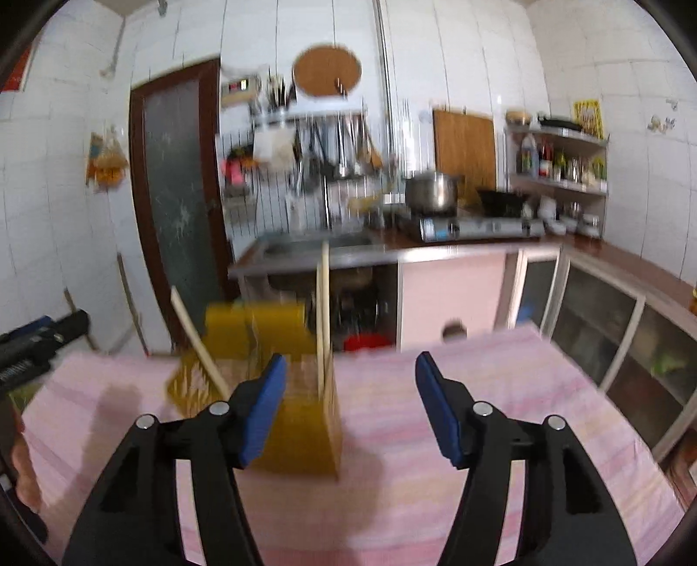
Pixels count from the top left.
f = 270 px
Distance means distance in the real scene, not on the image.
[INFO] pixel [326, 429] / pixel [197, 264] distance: 1.57 meters
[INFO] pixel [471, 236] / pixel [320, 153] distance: 0.82 meters
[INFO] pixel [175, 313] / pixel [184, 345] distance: 0.25 meters
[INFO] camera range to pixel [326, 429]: 0.19 meters
